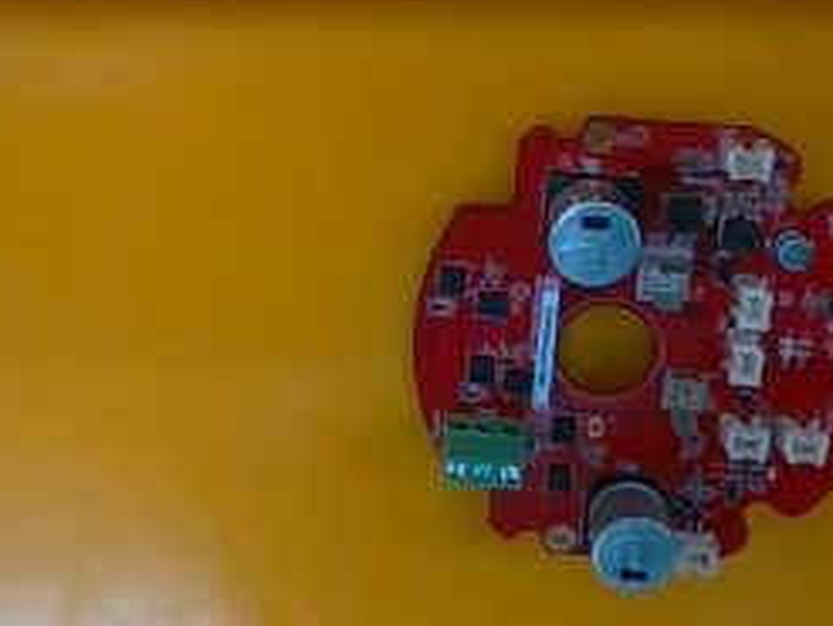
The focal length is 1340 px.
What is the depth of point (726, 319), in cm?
25.4
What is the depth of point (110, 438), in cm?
26.9
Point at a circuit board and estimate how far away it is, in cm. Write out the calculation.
Pixel: (770, 343)
Endpoints: (488, 503), (795, 196)
Size in the image = sqrt((795 - 488)^2 + (503 - 196)^2) = 434 px
Real size: about 8.6 cm
Distance = focal length * real size / size in the image = 1340 * 8.6 / 434 = 26.6 cm
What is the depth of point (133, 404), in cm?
26.7
